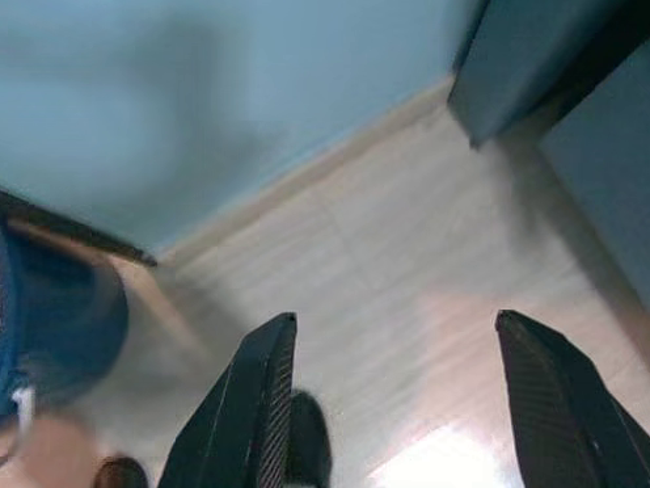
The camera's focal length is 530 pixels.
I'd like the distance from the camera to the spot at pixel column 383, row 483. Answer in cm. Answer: The estimated depth of the spot at pixel column 383, row 483 from the camera is 61.9 cm.
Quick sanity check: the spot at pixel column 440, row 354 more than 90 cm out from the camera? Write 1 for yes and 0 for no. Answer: 0
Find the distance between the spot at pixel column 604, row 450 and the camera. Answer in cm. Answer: In this image, the depth of the spot at pixel column 604, row 450 is roughly 6.8 cm.
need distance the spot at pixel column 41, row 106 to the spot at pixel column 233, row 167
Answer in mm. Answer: Measured point to point, the spot at pixel column 41, row 106 and the spot at pixel column 233, row 167 are 273 mm apart.
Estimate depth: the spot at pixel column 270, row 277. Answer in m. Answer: The spot at pixel column 270, row 277 sits 0.665 m from the camera.
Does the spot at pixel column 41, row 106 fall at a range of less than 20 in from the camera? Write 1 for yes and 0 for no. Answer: 1
